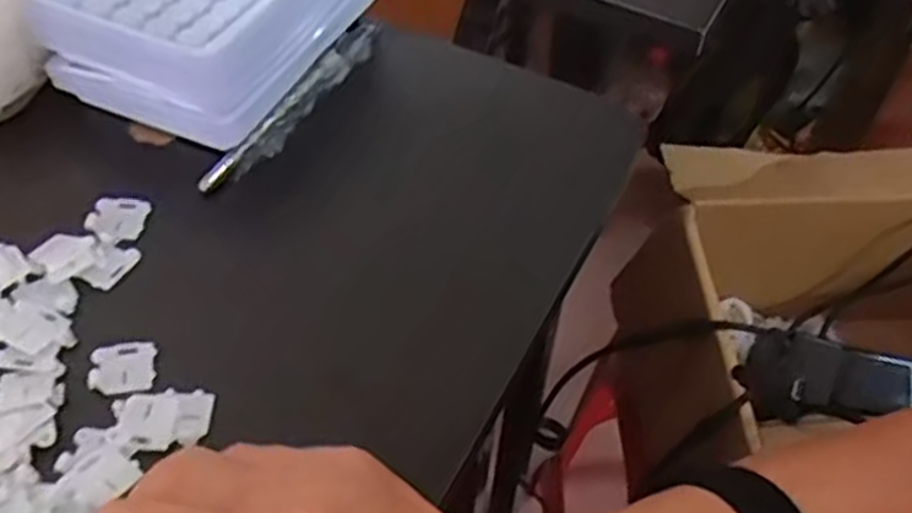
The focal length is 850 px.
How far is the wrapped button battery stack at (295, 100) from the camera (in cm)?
39.6
